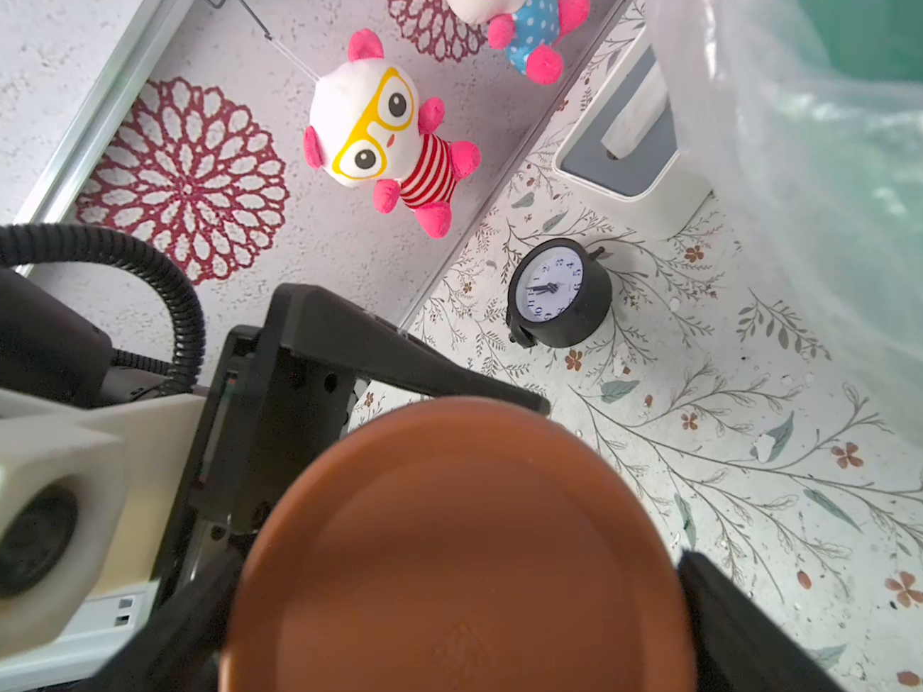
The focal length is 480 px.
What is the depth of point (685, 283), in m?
0.380
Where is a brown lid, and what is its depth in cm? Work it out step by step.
Pixel: (455, 581)
Endpoints: (244, 572), (674, 572)
Apparent size = 674 - 244 = 430 px
True size: about 6.7 cm
Depth = focal length * true size / apparent size = 480 * 6.7 / 430 = 7.5 cm
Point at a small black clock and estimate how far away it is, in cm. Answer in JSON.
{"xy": [558, 293], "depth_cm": 41.7}
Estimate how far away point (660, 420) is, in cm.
35.1
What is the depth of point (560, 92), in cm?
62.8
